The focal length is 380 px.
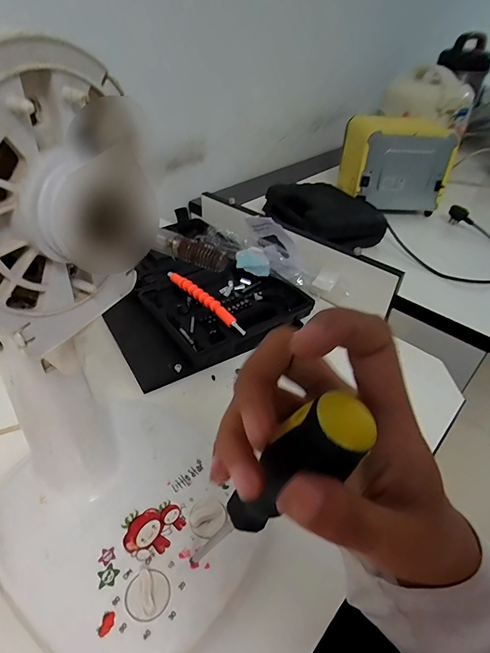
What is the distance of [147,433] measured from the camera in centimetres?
36.4

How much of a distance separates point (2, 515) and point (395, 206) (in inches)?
34.27

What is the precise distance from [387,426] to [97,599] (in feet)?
0.831

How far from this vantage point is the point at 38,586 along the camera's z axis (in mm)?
272

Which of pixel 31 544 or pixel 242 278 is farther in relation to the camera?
pixel 242 278

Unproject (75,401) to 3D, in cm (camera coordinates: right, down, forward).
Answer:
(-12.4, 5.5, 27.8)

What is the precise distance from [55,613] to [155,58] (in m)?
1.257

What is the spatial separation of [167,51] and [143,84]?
0.135m

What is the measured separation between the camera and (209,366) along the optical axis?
1.576 ft

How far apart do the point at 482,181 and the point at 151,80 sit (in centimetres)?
98.2

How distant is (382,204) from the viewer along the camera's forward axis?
85.3cm

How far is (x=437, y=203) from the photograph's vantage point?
2.733ft

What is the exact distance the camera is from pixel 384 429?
5.46 inches

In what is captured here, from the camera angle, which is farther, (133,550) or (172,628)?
(133,550)

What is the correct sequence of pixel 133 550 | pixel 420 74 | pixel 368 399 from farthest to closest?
pixel 420 74 > pixel 133 550 > pixel 368 399

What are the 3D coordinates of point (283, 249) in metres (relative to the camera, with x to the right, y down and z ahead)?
(0.063, -0.128, 0.629)

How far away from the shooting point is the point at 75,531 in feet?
0.980

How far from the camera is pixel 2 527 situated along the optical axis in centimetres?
30.0

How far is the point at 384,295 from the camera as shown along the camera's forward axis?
0.554 meters

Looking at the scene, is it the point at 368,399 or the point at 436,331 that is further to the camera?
the point at 436,331

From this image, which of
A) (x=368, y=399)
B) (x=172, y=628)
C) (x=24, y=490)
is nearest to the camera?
(x=368, y=399)

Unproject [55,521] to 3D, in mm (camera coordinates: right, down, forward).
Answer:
(-152, 156, 304)

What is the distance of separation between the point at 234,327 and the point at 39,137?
1.217ft
